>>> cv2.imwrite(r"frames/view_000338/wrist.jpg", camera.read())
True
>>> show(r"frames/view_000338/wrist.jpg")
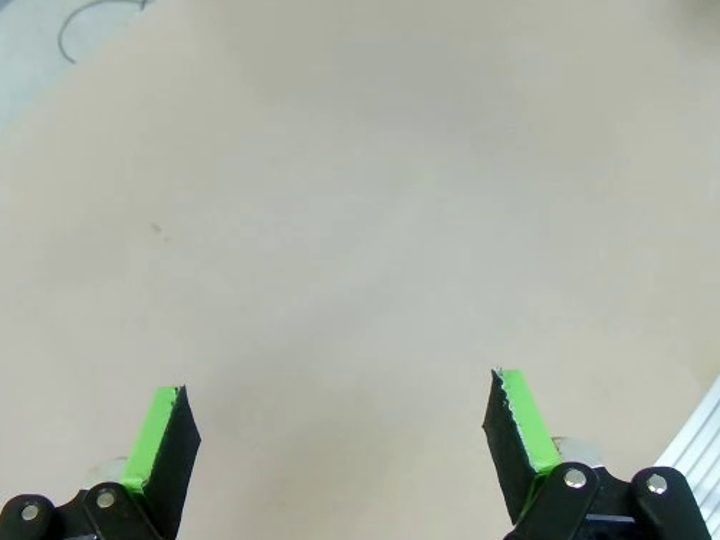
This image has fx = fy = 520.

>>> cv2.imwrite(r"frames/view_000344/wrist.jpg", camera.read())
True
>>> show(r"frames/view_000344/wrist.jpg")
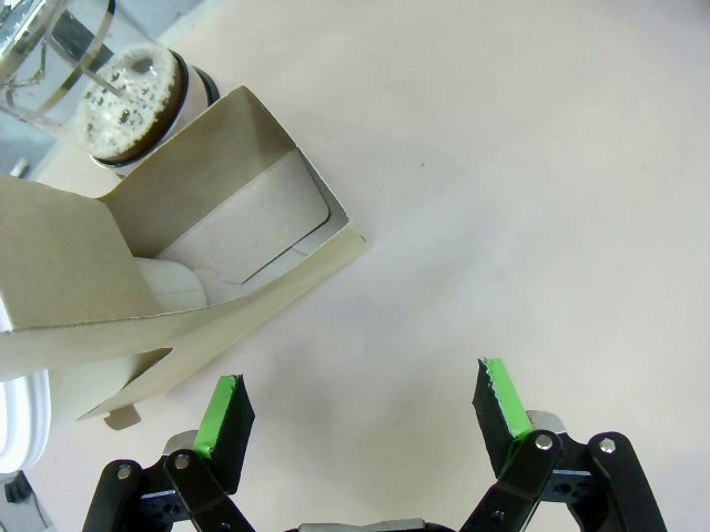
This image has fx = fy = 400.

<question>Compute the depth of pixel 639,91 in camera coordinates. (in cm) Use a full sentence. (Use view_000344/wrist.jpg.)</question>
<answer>The depth of pixel 639,91 is 22.6 centimetres.</answer>
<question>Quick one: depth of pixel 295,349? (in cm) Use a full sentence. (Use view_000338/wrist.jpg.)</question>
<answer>The picture puts pixel 295,349 at a depth of 38.0 centimetres.</answer>
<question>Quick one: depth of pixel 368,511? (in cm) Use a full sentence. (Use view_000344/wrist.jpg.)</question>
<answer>In camera coordinates, pixel 368,511 has a depth of 23.2 centimetres.</answer>
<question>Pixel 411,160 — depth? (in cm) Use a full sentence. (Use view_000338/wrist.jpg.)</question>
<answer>The distance between the camera and pixel 411,160 comes out to 40.8 centimetres.</answer>
